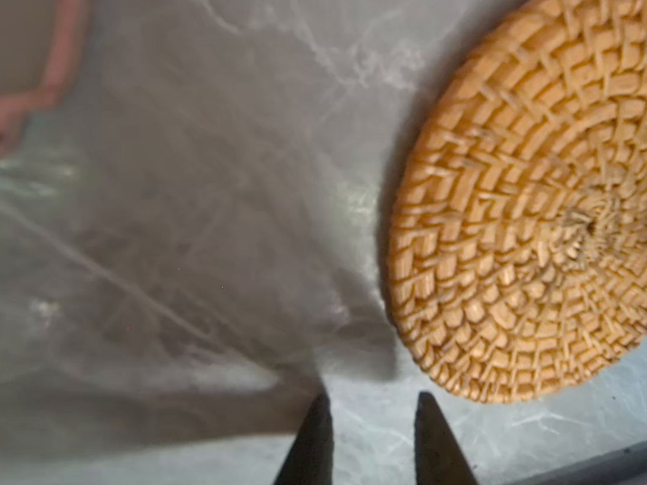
The approach depth from the fingertips to the rattan coaster located at (581, 156) is about 21 mm.
The planar move that aligns the end effector with the rattan coaster located at (581, 156) is 46 mm to the right and 54 mm up.
